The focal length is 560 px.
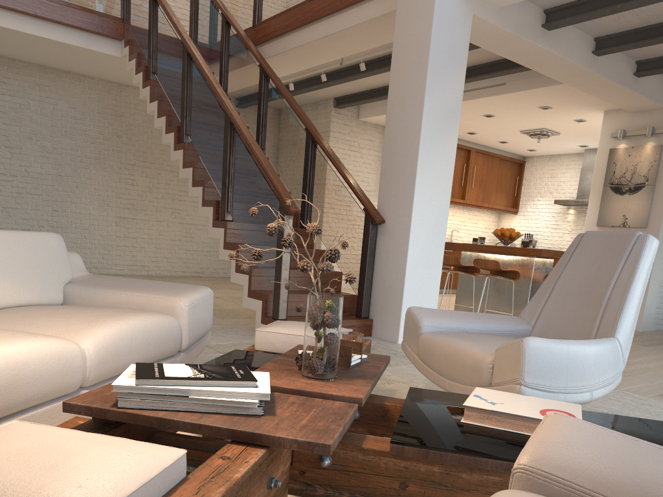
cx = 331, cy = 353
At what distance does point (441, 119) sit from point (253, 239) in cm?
186

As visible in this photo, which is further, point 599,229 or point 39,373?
point 599,229

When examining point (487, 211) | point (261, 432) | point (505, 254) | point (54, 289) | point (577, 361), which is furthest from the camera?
point (487, 211)

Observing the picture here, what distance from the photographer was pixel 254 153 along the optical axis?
4.70 metres

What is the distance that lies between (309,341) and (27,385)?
93cm

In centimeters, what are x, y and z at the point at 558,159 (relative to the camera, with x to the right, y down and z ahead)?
(441, -377, 1096)

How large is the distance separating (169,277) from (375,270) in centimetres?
526

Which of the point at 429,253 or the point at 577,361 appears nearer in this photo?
the point at 577,361

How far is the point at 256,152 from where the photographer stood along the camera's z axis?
4701 mm

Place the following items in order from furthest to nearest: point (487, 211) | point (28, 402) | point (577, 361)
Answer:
point (487, 211) → point (577, 361) → point (28, 402)

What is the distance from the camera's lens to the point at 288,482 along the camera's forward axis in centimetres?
157

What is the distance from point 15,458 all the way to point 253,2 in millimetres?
7444

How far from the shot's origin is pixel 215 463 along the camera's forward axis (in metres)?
1.21

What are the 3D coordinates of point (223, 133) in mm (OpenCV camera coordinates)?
(-993, -2028, 5199)

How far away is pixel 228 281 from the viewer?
375 inches

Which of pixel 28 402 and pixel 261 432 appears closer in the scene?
pixel 261 432

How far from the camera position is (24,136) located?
25.9ft

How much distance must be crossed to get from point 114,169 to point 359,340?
7831 mm

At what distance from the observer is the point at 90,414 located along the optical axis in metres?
1.41

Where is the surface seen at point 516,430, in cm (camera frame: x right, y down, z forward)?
(53, 22, 162)

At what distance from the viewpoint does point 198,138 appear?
5622 mm

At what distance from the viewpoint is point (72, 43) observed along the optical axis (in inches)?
267

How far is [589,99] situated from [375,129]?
3.61m
